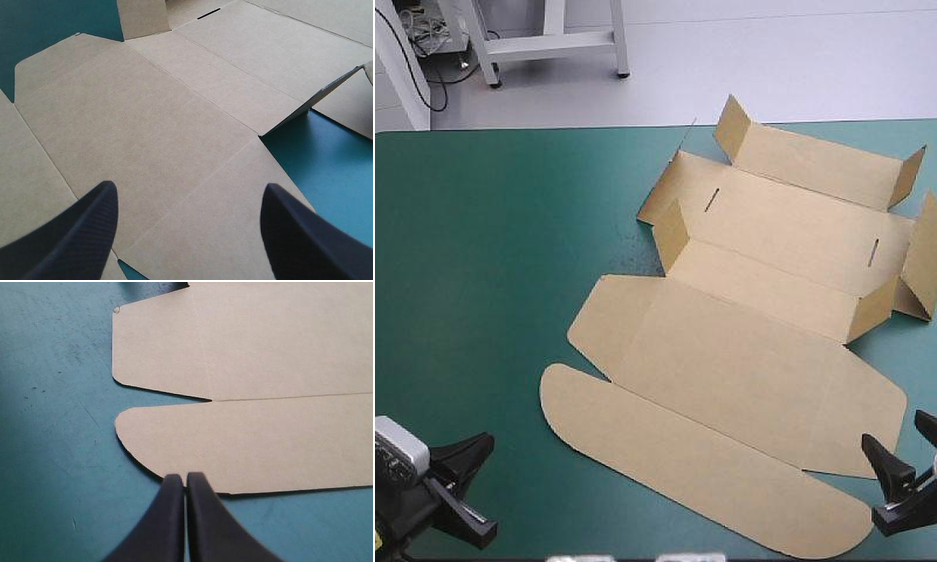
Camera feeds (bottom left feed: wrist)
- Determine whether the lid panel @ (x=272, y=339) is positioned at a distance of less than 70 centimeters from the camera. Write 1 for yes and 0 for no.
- 1
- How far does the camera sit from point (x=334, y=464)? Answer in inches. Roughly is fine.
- Looks like 11 inches.
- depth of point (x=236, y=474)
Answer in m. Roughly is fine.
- About 0.28 meters from the camera.
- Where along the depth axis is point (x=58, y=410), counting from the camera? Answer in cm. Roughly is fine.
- Depth: 31 centimeters.
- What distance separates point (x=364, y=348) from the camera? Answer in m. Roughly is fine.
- That's 0.39 meters.
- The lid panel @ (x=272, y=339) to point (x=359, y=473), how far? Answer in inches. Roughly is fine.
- The distance is about 7 inches.
